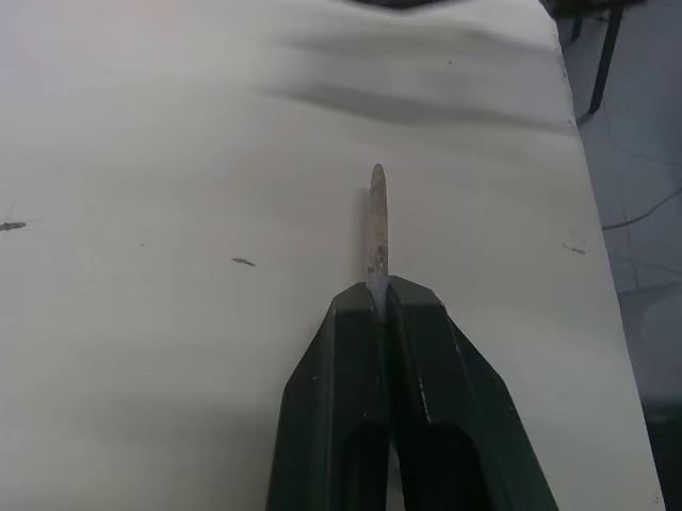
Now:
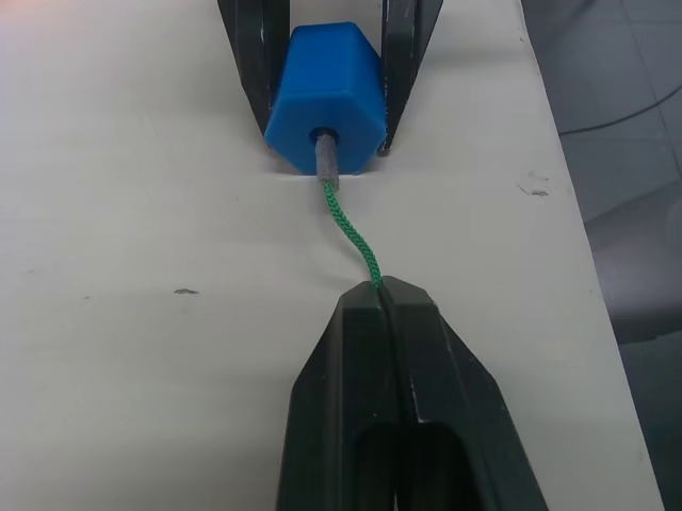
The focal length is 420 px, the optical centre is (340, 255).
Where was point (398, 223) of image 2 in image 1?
[451, 246]
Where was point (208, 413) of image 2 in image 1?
[249, 380]
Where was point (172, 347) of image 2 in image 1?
[221, 310]
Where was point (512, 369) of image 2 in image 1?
[544, 399]
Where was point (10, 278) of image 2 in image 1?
[63, 209]
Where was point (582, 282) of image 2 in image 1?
[610, 335]
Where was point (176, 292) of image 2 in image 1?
[233, 260]
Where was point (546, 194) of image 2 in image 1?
[583, 253]
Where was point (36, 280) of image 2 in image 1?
[90, 218]
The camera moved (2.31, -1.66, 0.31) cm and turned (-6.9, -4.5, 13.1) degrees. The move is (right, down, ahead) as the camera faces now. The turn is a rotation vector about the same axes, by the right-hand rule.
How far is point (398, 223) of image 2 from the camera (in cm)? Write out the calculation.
Same point in image 1: (451, 246)
Lens distortion: small
Without the rotation = (451, 246) rotated by (6.9, 4.5, -13.1) degrees = (478, 165)
Disparity in x = 478 − 398 = 80 px
Pixels from centre = 478 − 340 = 138 px
Depth = (focal length × move right − pixels from centre × move ahead) ÷ disparity = (420 × 2.31 − 138 × 0.31) ÷ 80 = (970.2 − 42.78) ÷ 80 = 927.42 ÷ 80 = 11.6 cm
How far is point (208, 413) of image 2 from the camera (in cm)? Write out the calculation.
Same point in image 1: (249, 380)
Lens distortion: small
Without the rotation = (249, 380) rotated by (6.9, 4.5, -13.1) degrees = (309, 339)
Disparity in x = 309 − 208 = 101 px
Pixels from centre = 309 − 340 = -31 px
Depth = (focal length × move right − pixels from centre × move ahead) ÷ disparity = (420 × 2.31 − (-31) × 0.31) ÷ 101 = (970.2 − (-9.61)) ÷ 101 = 979.81 ÷ 101 = 9.7 cm
